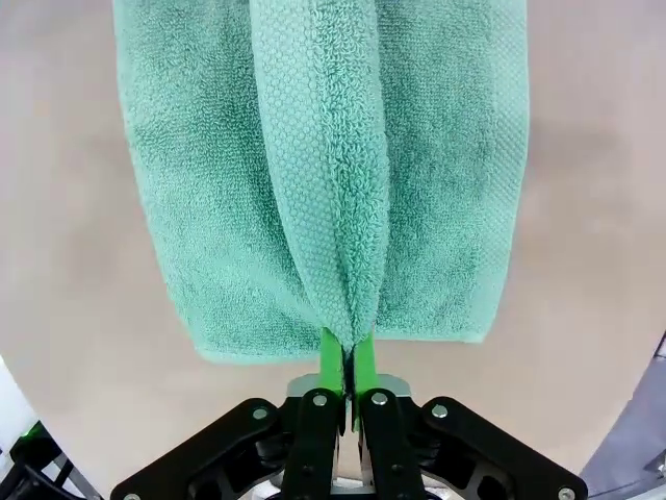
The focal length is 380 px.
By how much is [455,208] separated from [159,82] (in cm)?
14.7

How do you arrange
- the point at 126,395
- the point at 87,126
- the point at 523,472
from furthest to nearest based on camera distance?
the point at 126,395 → the point at 87,126 → the point at 523,472

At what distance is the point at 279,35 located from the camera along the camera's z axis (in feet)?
0.359

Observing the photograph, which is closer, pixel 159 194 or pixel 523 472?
pixel 523 472

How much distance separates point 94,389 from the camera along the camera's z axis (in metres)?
0.259

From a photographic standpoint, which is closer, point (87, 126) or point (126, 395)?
point (87, 126)

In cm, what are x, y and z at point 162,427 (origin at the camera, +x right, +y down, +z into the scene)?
(-14.2, 14.3, 26.8)

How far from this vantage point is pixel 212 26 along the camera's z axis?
135mm

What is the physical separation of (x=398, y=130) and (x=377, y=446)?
0.123 meters

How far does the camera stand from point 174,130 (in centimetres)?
15.5

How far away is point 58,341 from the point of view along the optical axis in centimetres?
23.9

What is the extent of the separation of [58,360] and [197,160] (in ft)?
0.771

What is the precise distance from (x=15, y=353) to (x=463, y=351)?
38.9cm

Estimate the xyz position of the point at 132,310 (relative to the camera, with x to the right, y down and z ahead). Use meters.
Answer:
(-0.128, 0.036, 0.214)

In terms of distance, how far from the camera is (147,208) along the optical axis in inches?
6.86

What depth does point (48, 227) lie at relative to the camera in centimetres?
19.4

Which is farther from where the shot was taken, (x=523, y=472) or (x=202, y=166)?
(x=202, y=166)

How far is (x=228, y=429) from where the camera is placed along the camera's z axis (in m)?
0.093

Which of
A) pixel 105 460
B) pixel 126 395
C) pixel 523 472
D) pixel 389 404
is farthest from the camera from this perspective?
pixel 105 460

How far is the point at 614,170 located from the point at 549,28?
0.077 metres

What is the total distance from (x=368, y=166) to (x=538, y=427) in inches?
9.38

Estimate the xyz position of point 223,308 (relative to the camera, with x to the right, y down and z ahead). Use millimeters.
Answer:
(-59, 29, 193)

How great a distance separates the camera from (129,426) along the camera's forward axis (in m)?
0.276
